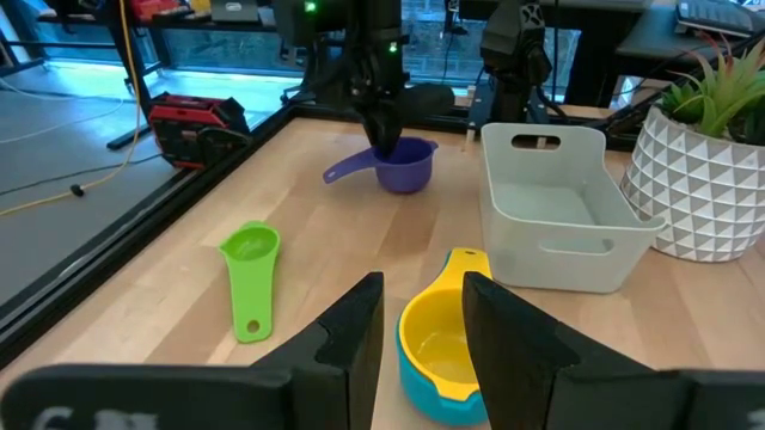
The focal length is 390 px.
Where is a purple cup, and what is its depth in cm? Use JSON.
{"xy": [404, 171], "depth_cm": 46.1}
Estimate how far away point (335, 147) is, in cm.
59.6
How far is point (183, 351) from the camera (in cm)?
30.4
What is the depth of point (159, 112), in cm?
219.3
